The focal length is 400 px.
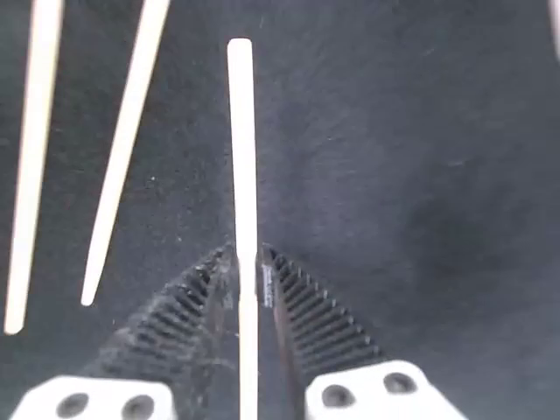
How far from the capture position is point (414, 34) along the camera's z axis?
0.150m

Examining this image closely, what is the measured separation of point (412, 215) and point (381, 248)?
1.9cm

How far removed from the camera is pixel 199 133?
15.1cm

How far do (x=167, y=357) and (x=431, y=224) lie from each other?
0.419ft

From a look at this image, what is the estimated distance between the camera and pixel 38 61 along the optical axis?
13.8 cm

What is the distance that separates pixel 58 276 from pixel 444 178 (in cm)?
16.3

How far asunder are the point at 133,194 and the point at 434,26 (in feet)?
0.430

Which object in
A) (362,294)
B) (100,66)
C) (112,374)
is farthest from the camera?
(362,294)

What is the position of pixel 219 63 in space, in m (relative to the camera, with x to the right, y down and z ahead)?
(-0.020, -0.051, 0.145)

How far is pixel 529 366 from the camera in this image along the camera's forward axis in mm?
199

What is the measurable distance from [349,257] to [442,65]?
0.085 m

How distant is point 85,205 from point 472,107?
0.158m

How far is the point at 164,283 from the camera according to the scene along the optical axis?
0.164m

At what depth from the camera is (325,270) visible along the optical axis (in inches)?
6.78

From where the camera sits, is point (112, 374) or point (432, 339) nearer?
point (112, 374)

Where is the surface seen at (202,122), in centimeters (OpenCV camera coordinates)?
(-2.7, -3.1, 15.0)

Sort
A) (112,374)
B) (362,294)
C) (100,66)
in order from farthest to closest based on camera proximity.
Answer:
(362,294) > (100,66) > (112,374)

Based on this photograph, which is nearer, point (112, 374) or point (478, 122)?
point (112, 374)

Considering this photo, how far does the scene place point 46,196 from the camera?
0.494ft

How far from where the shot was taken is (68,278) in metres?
0.159

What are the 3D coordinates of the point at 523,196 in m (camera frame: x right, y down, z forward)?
(0.108, -0.003, 0.174)

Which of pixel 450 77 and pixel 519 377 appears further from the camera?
pixel 519 377

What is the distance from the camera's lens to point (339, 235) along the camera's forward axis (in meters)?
0.169
